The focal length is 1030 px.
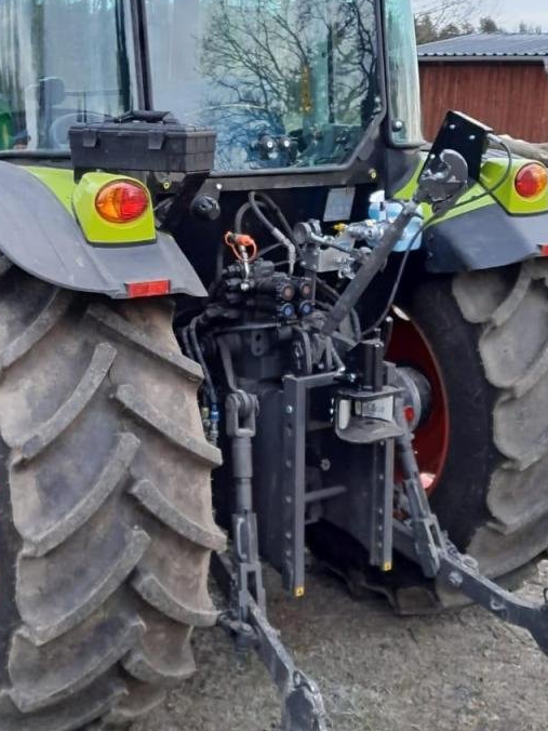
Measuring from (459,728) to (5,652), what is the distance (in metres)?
1.29

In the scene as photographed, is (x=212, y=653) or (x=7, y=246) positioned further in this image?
(x=212, y=653)

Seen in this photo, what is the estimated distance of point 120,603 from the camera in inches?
90.6

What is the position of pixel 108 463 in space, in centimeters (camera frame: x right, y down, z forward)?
(-36, 21, 223)

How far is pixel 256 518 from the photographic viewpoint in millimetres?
2828

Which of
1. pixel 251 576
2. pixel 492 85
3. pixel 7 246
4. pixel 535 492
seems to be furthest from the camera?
pixel 492 85

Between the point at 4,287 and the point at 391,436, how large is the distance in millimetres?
1103

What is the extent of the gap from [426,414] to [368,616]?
70 centimetres

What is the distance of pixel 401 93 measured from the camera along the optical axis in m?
3.32

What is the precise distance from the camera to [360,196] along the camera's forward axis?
3.31 meters

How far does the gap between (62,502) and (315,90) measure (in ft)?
5.15

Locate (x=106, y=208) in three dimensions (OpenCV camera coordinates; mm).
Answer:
(-382, -359, 2313)

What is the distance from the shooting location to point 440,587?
310 cm

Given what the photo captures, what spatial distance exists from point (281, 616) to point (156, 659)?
1.07 m

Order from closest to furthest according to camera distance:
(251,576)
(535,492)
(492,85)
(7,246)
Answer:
(7,246) → (251,576) → (535,492) → (492,85)

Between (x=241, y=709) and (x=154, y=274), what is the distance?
1.32m

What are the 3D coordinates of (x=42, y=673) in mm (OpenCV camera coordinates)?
(-514, 681, 2294)

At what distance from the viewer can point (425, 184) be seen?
259 centimetres

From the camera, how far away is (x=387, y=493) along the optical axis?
2.86 meters

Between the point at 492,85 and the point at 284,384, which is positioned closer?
the point at 284,384

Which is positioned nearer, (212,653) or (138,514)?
(138,514)

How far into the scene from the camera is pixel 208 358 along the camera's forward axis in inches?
116

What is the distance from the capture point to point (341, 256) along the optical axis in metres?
2.94
